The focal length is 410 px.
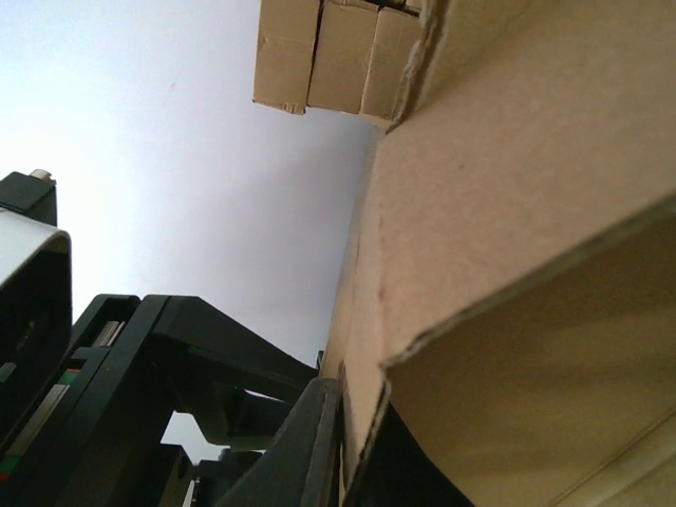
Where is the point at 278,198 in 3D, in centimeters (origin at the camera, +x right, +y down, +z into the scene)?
(-9.1, -8.8, 65.5)

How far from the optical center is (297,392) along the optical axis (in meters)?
0.125

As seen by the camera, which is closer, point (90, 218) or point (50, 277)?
point (50, 277)

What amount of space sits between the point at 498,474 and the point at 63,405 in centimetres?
15.5

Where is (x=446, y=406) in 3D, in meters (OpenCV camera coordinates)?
(0.039, 0.054, 0.144)

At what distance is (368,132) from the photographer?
2.094ft

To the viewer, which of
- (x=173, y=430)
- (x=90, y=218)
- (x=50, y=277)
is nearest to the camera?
(x=50, y=277)

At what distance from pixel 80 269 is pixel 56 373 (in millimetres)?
623

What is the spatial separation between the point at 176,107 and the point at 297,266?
0.304 meters

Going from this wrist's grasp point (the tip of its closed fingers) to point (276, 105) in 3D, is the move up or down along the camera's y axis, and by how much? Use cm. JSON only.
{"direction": "up", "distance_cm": 17.3}

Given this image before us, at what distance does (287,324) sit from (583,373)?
1.909 feet

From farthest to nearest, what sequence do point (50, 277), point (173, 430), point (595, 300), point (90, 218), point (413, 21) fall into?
point (173, 430), point (90, 218), point (413, 21), point (595, 300), point (50, 277)

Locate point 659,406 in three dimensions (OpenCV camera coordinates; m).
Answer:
(0.124, 0.059, 0.157)

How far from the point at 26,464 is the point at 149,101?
2.022ft

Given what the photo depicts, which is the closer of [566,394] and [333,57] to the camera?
[566,394]

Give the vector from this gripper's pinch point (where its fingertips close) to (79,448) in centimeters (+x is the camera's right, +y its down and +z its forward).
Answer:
(-6.3, 1.2, 0.2)

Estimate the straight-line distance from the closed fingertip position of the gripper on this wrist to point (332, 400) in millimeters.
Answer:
17

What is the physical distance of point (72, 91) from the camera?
1.937 ft

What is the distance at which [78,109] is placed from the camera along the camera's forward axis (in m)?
0.596

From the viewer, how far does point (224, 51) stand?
60.3 centimetres

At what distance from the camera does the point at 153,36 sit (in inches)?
23.19

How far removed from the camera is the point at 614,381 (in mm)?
153

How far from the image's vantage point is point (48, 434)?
0.321ft

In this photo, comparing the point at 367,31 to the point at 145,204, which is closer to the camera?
the point at 367,31

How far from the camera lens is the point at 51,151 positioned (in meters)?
0.602

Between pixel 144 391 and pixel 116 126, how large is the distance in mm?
599

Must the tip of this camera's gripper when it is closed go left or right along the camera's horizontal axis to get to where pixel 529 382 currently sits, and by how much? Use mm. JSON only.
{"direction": "right", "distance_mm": 69}
